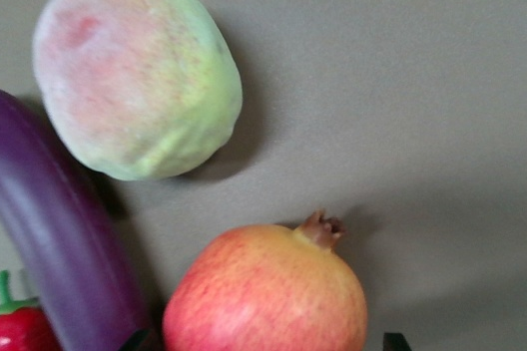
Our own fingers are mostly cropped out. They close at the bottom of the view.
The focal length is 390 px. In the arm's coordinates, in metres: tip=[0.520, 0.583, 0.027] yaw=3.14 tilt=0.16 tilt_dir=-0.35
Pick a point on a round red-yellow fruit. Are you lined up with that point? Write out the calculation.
Round red-yellow fruit: pixel (265, 323)
Where the gripper would land: (272, 341)
Error right in the picture ≈ 0.006 m
Error up in the picture ≈ 0.022 m
Picture right, in the arm's axes = (cos(yaw), sin(yaw)) = (cos(3.14), sin(3.14)) = (-1.000, 0.002)
Picture up, in the arm's axes = (-sin(yaw), cos(yaw)) = (-0.002, -1.000)
Move = error right × picture right + error up × picture up = 0.006 × (-1.000, 0.002) + 0.022 × (-0.002, -1.000) = (-0.006, -0.022) m
Goal = tip + move = (0.520, 0.583) + (-0.006, -0.022) = (0.514, 0.561) m
Length of the move = √((-0.006)² + (-0.022)²) = 0.023 m
Lined up (within 0.02 m)? 0.023 ≥ 0.02, so no
